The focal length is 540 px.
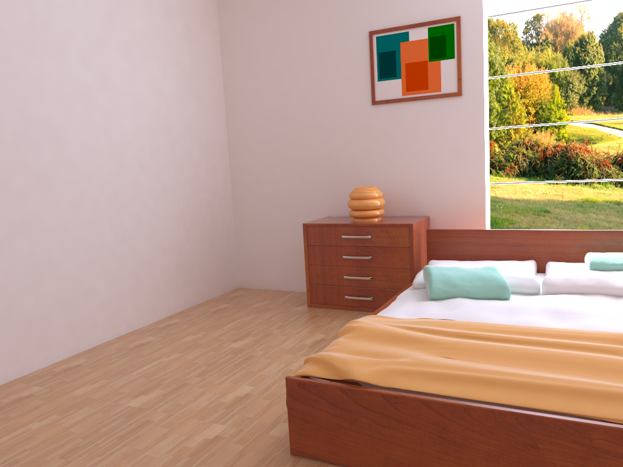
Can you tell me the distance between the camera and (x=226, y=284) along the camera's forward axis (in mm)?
4557

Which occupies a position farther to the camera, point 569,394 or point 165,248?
point 165,248

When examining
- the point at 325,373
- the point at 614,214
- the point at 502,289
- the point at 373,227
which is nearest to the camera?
the point at 325,373

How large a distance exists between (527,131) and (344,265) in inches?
110

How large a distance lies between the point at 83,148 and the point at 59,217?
0.45 metres

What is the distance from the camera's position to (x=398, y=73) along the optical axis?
381 centimetres

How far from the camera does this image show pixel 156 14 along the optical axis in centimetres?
379

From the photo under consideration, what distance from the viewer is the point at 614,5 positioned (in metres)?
4.94

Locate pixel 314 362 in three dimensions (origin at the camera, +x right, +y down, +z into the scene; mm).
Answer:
(13, 481, 2017)

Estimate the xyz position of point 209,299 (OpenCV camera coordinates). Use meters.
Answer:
(-0.82, 0.53, 4.35)

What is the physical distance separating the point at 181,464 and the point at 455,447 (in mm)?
974

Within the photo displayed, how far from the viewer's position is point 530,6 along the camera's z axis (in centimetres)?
522

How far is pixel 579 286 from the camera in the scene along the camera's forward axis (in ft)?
8.96

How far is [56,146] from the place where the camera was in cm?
308

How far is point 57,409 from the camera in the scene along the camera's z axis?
2.47m

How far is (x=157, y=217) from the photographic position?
3811mm

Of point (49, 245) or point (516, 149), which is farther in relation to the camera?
point (516, 149)

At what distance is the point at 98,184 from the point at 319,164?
64.7 inches

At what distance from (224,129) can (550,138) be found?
10.5 ft

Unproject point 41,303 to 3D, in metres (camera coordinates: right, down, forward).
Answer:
(-1.51, 0.39, 3.00)

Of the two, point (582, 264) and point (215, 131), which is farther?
point (215, 131)

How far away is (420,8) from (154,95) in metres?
1.93

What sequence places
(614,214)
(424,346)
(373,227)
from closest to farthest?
(424,346) → (373,227) → (614,214)
